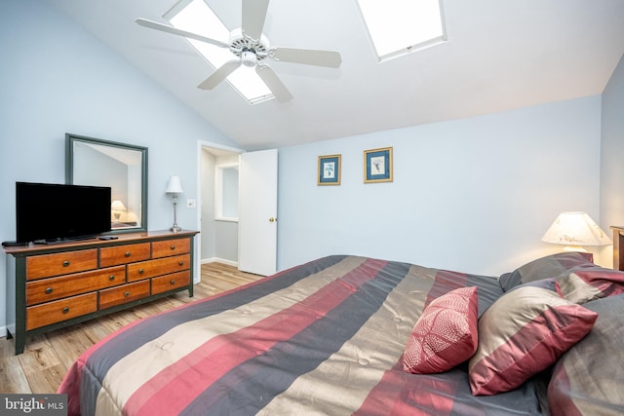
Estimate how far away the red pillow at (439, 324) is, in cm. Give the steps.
Edge pixels: (441, 295), (440, 372)
True span ≈ 25.8 cm
Span in pixels = √((441 - 440)² + (372 - 295)²) = 77 px
Focal length ≈ 250 px
Depth = focal length × true span / span in pixels = 250 × 25.8 / 77 = 83.8 cm
